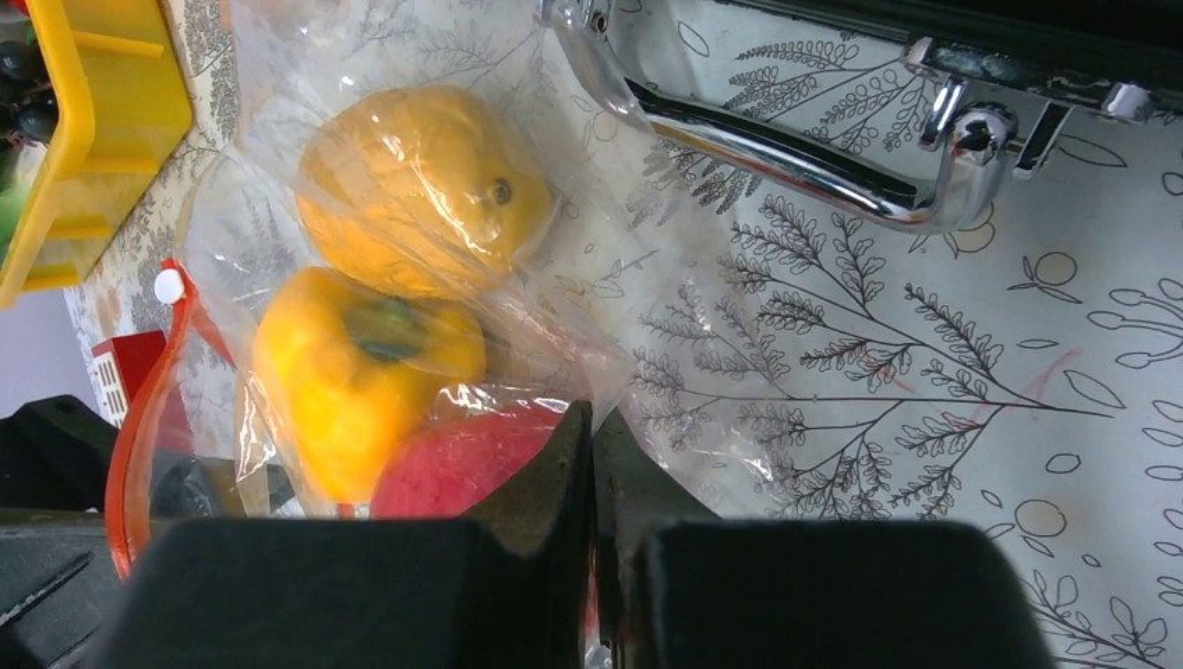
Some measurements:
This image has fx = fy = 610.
Horizontally speaking, does the pepper at <359, 351> need to move left or right to be in the middle of the image?
right
Is the fruit at <428, 222> too wide to fit between gripper fingers that open to 40 millimetres? (Y/N)
Y
When the fruit at <428, 222> is moved to the pepper at <359, 351>, is the motion up or down in the image?
down
